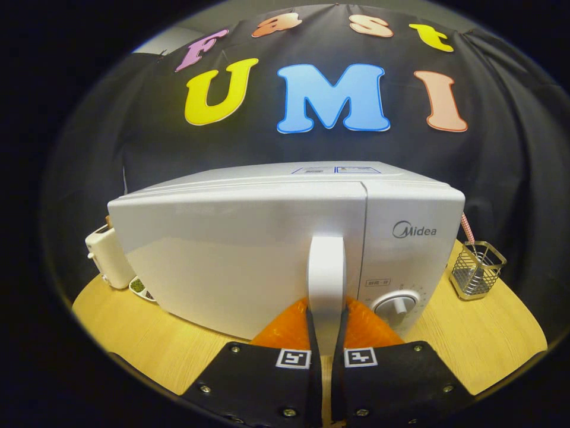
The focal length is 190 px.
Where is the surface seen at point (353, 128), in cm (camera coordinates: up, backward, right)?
(29.0, -49.3, 18.5)

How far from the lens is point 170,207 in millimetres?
140

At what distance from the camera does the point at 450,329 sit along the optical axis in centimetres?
15.4

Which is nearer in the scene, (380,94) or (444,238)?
(444,238)

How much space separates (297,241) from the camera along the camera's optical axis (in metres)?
0.122

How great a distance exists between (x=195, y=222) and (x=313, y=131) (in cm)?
50.8

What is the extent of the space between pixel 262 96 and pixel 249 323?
0.671 metres

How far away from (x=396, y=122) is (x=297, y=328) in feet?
1.994

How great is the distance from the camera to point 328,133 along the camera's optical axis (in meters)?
0.521

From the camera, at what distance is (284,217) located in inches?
4.67

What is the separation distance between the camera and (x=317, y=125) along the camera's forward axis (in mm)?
521

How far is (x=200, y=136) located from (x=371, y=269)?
2.371ft

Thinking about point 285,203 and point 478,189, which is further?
point 478,189

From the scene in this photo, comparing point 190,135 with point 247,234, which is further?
point 190,135

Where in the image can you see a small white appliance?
[105, 255]

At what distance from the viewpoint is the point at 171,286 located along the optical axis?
0.623 feet

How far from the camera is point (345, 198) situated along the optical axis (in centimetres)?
10.6

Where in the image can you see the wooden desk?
(477, 339)

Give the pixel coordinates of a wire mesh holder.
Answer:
[477, 270]

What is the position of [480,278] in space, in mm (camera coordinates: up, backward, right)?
(-132, -192, 335)
